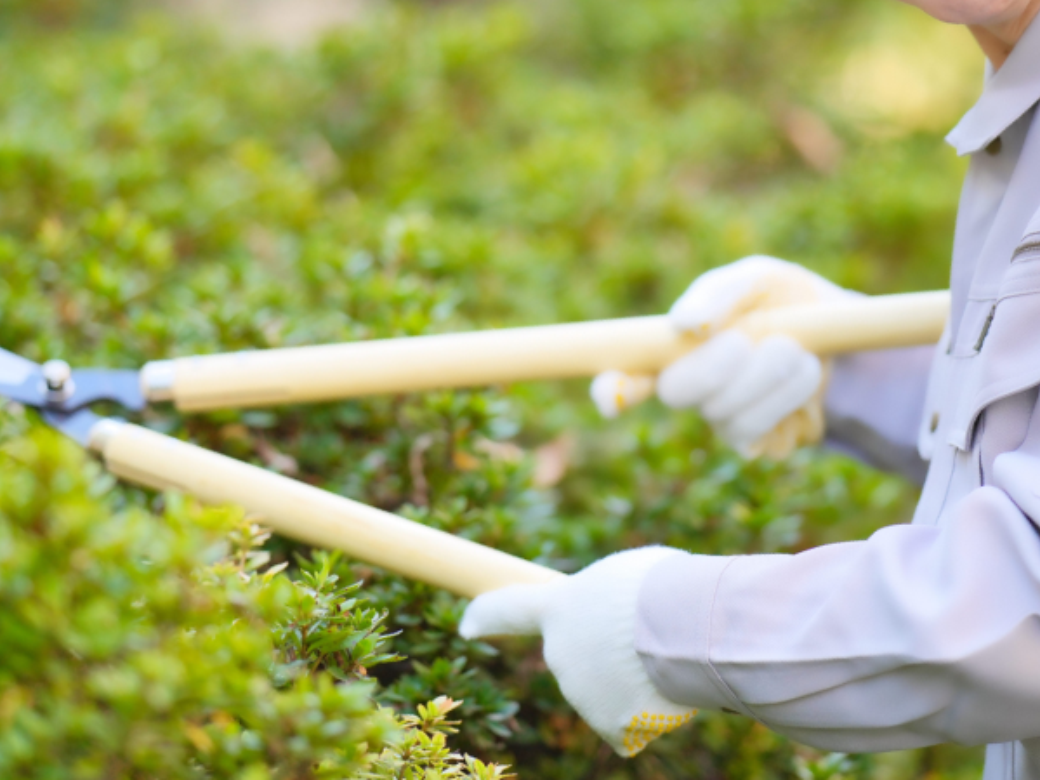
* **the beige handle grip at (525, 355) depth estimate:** 1.062 m
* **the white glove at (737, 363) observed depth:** 1.074 m
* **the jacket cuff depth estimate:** 0.837 m
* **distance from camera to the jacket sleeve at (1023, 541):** 0.751 m
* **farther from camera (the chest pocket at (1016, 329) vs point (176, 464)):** point (176, 464)
